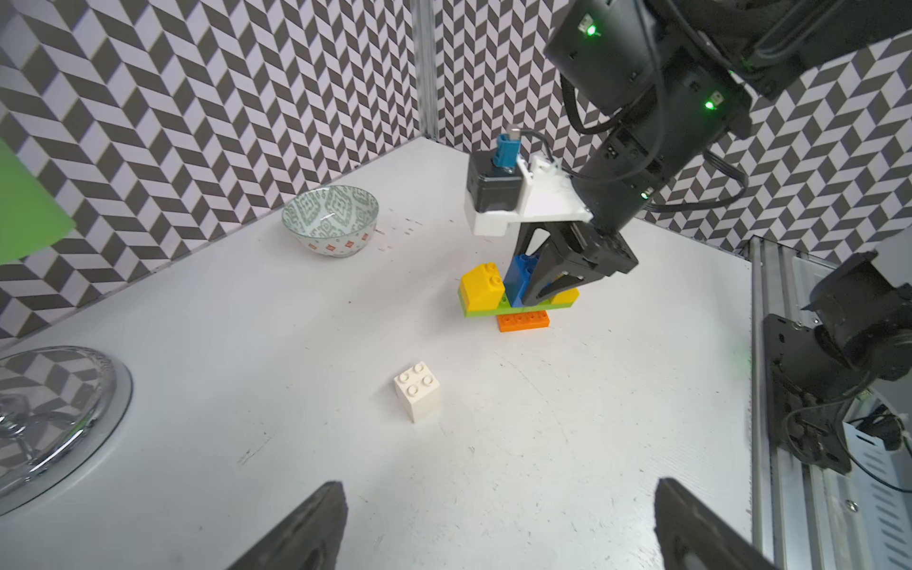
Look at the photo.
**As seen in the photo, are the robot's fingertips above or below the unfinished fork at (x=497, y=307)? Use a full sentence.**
In the photo, the robot's fingertips are below the unfinished fork at (x=497, y=307).

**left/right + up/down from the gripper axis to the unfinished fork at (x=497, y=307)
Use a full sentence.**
It's 1.9 cm to the right and 6.6 cm down in the gripper's frame.

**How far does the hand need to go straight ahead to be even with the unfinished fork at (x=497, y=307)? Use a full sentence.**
In the gripper's forward direction, the gap from the tips to the unfinished fork at (x=497, y=307) measures 23.1 cm.

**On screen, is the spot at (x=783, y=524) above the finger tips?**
No.

